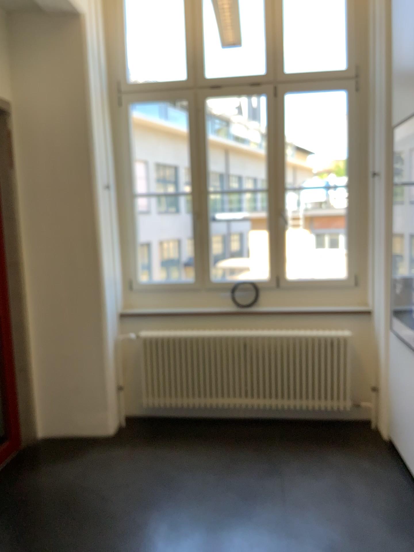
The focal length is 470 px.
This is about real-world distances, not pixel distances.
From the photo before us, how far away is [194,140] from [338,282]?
1.63 meters

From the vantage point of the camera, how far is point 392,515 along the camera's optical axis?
250cm

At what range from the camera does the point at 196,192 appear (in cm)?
380

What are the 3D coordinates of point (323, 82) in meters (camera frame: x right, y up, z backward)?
(0.91, 1.45, -3.62)

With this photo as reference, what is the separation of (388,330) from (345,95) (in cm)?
183

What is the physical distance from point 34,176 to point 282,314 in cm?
212

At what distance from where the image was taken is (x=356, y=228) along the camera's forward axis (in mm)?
3713

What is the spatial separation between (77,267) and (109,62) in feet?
5.53

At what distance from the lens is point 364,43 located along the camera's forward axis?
3514 mm

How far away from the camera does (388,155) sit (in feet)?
9.81

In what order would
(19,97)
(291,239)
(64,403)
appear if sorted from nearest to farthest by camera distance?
(19,97), (64,403), (291,239)

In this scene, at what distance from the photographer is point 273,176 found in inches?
146

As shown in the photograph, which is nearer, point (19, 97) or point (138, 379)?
point (19, 97)

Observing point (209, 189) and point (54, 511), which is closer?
point (54, 511)

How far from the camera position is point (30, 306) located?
11.2 feet

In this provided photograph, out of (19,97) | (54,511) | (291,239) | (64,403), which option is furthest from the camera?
(291,239)

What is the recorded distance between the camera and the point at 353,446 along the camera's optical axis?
10.6 feet

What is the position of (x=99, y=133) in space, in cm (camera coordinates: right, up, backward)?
(-80, 102, -351)

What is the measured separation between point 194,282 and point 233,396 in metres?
0.97

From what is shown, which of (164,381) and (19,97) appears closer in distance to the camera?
(19,97)

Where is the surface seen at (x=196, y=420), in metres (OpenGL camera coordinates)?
(-0.08, -1.20, -3.74)

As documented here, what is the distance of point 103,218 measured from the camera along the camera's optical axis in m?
3.63

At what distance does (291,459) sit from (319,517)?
60 cm
